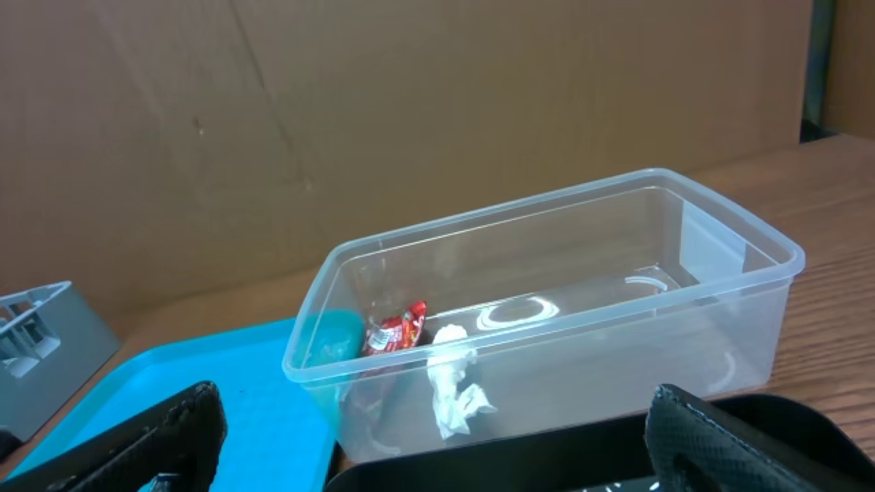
Estimate how far from the lens the white tissue is. Reply in plain English. -> The camera is 288 mm from the white tissue.
up or down in the cam view to aim at the white tissue
Reply in plain English. -> Should be down.
Measure the sideways offset of the white tissue from the jaws. Reply in plain English. -> Around 15 mm right.
